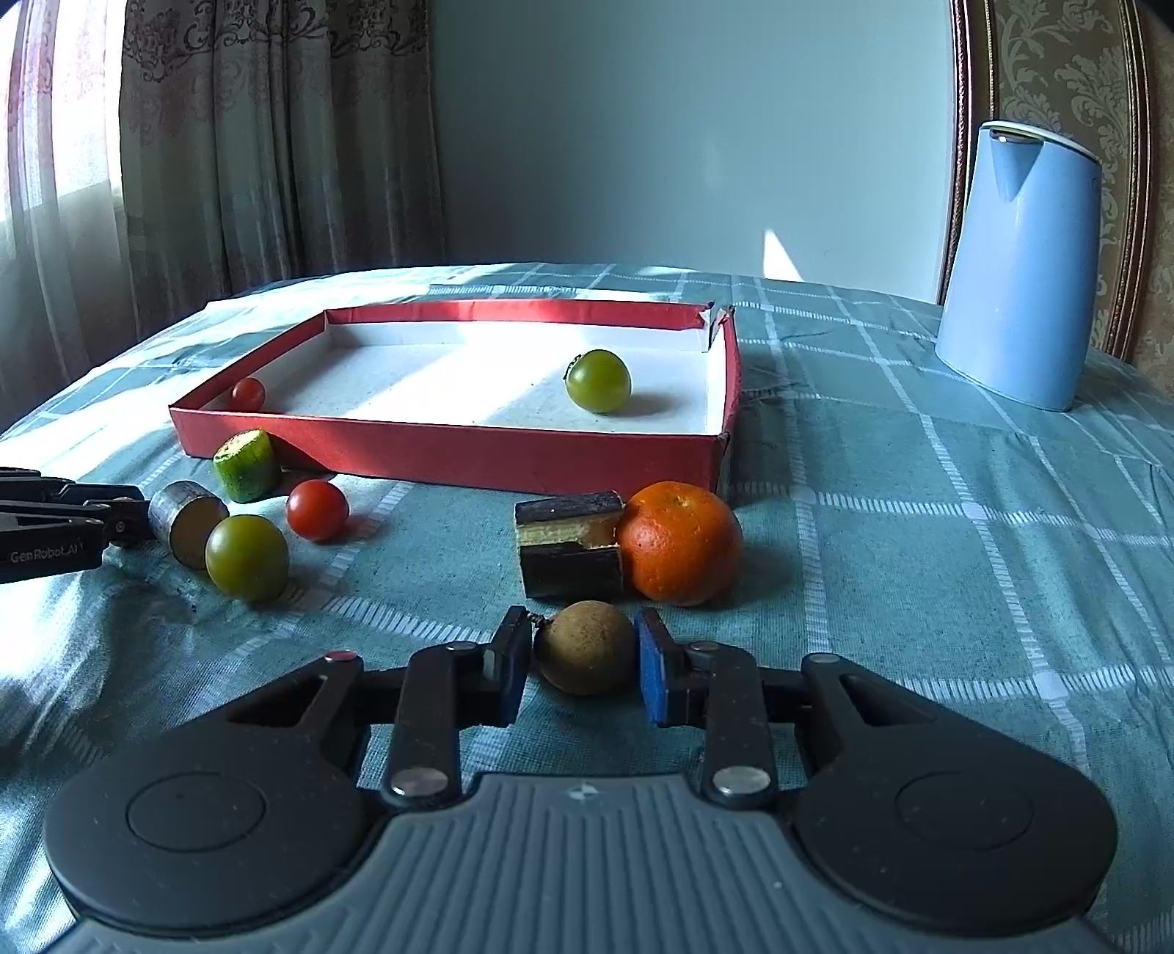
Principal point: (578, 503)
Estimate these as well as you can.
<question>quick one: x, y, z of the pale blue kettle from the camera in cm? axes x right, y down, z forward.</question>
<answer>(35.1, -13.8, 32.0)</answer>
